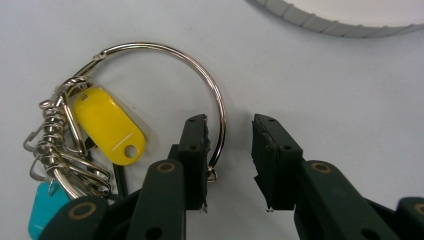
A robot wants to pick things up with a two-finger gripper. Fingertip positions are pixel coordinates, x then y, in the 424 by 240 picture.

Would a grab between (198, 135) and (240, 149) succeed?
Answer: Yes

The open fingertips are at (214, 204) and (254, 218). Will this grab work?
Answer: No

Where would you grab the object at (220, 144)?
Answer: [[194, 138], [245, 146]]

